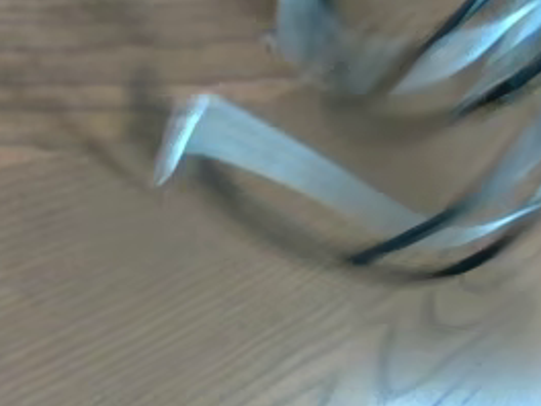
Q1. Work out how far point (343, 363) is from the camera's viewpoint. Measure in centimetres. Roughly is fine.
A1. 44 cm.

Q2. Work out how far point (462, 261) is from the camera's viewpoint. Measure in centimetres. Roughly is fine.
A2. 61 cm.

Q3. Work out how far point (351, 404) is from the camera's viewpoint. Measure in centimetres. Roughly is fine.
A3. 43 cm.

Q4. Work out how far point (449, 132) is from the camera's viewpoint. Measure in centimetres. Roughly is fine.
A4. 68 cm.

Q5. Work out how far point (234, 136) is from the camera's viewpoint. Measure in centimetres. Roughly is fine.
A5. 43 cm.

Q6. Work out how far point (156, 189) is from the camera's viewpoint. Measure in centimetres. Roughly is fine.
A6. 36 cm.

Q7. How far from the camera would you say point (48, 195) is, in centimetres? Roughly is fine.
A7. 31 cm.

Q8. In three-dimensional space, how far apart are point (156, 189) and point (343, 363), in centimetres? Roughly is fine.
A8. 17 cm.

